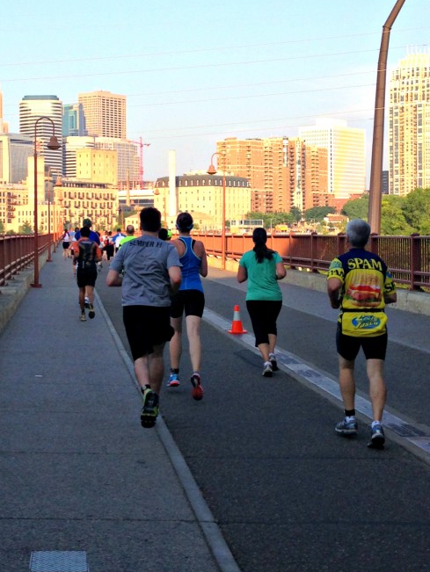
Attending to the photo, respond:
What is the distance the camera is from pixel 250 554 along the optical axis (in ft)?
18.7

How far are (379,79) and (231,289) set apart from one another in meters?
7.63

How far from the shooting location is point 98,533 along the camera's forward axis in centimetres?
598

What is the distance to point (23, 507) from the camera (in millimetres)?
6496

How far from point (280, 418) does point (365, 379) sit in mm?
2884

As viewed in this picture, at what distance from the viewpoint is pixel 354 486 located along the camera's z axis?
723 centimetres

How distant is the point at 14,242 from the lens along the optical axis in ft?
108

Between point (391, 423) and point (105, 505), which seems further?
point (391, 423)

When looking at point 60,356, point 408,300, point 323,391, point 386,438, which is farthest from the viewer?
point 408,300

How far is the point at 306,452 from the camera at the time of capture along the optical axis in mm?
8367

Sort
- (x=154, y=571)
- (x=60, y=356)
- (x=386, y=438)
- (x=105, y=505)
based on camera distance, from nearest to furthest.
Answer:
(x=154, y=571) → (x=105, y=505) → (x=386, y=438) → (x=60, y=356)

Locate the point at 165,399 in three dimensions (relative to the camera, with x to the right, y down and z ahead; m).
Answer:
(-0.50, 1.14, 11.07)

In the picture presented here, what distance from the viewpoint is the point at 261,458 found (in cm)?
811

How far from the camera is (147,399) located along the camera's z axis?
8954 mm

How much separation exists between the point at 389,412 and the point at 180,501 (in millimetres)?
3834

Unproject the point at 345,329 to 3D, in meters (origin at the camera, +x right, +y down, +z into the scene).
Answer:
(1.02, 0.34, 8.65)

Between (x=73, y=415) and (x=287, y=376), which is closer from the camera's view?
(x=73, y=415)

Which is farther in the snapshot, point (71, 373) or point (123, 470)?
point (71, 373)

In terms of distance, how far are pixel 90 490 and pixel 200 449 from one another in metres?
1.62

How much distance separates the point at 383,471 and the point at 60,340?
9777 millimetres

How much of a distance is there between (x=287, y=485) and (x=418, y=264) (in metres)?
17.0

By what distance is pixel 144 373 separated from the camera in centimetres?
923

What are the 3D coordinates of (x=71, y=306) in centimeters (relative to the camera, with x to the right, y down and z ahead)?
(-328, 46, 2506)
